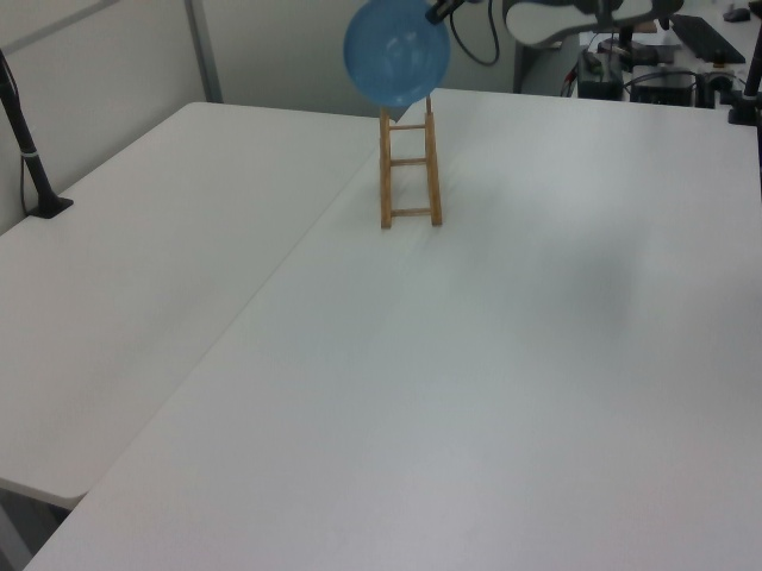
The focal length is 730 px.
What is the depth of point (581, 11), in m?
1.000
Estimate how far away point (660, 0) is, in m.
0.941
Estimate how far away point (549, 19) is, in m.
1.029
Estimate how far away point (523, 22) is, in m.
1.047
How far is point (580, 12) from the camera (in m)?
1.002
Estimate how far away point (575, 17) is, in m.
1.011
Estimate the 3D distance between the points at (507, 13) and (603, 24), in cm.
14.0
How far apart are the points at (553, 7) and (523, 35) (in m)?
0.061
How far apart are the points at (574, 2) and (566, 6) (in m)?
0.013
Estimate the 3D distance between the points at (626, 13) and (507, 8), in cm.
17.3
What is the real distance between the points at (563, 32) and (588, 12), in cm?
5.1
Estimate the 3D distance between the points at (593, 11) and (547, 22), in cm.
6.8
